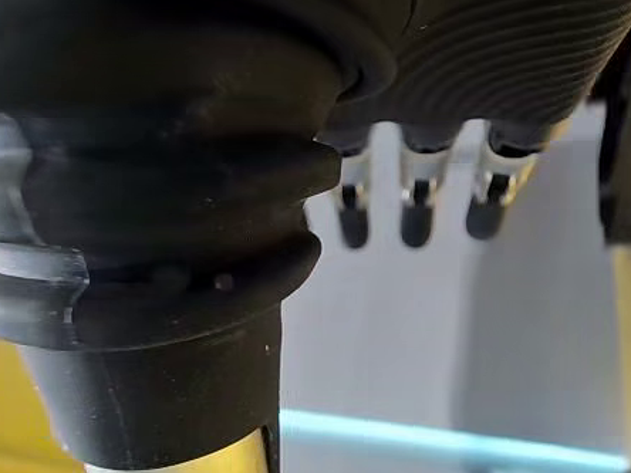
What's the range from the camera to point 563,70? -> 3.1 inches.
Does point 392,85 or point 358,236 sit farther from the camera? -> Point 358,236.
I'd like the distance from the camera to point 80,354. -> 2.6 inches.
4 inches: is point 242,357 farther than that from the camera? Return a boolean. -> False
For this image, determine the depth of point 118,443. -> 2.8 inches.
